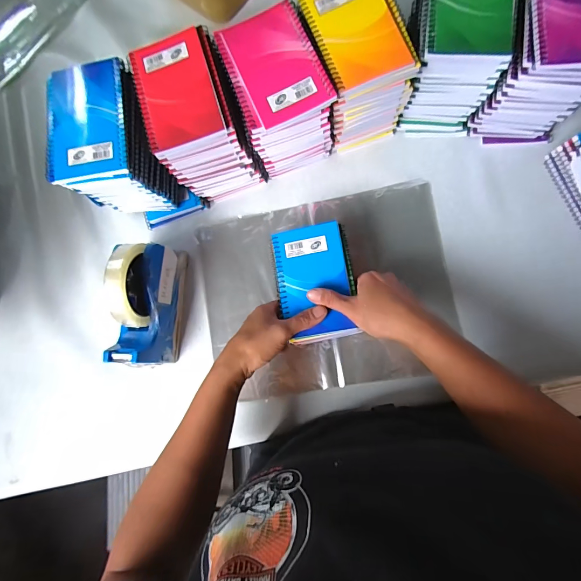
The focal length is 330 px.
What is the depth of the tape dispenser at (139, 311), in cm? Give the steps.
Endpoints: (147, 243), (138, 366)
Physical size ≈ 15.6 cm
Size in the image = sqrt((147 - 138)^2 + (366 - 243)^2) = 123 px
Distance from the camera = focal length * physical size / size in the image = 330 * 15.6 / 123 = 41.9 cm
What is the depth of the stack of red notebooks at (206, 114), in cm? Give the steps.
Endpoints: (158, 40), (222, 198)
Physical size ≈ 21.5 cm
Size in the image = sqrt((222 - 158)^2 + (198 - 40)^2) = 170 px
Distance from the camera = focal length * physical size / size in the image = 330 * 21.5 / 170 = 41.7 cm
